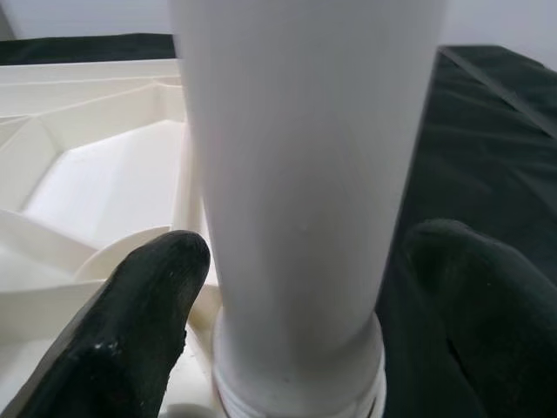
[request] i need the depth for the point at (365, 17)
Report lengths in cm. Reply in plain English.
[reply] 4.2 centimetres or so.
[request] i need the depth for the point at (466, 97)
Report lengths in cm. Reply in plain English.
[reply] 38.2 centimetres or so.
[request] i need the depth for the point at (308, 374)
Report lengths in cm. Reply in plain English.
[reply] 8.1 centimetres or so.
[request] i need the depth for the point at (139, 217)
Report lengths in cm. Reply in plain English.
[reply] 21.5 centimetres or so.
